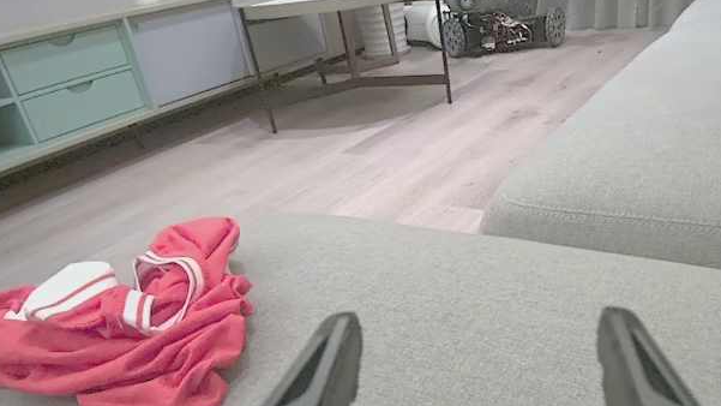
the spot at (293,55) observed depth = 3.0 m.
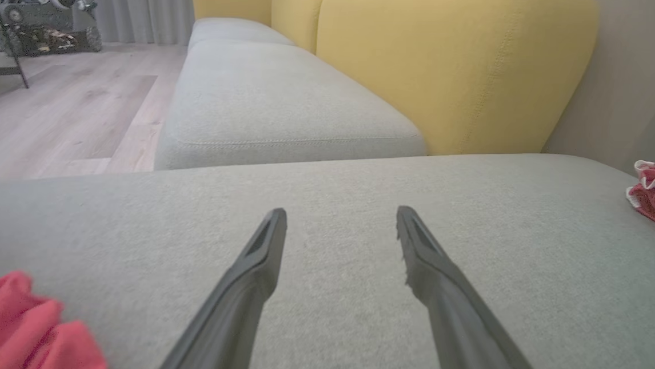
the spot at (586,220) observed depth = 0.3 m.
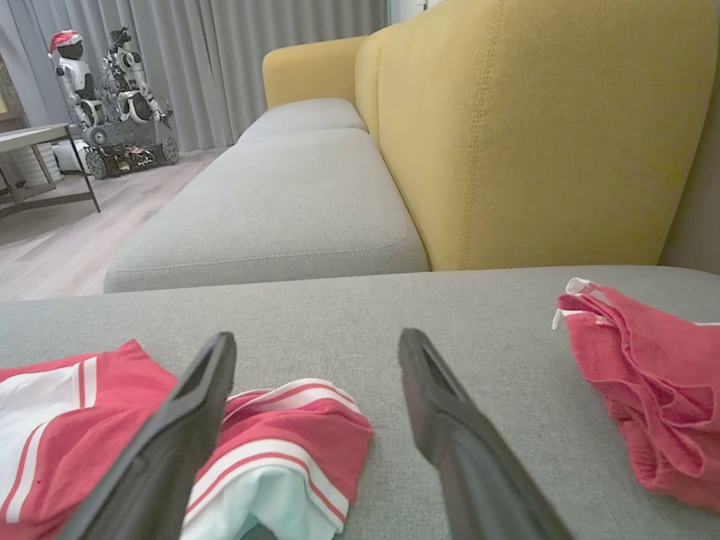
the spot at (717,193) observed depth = 0.6 m.
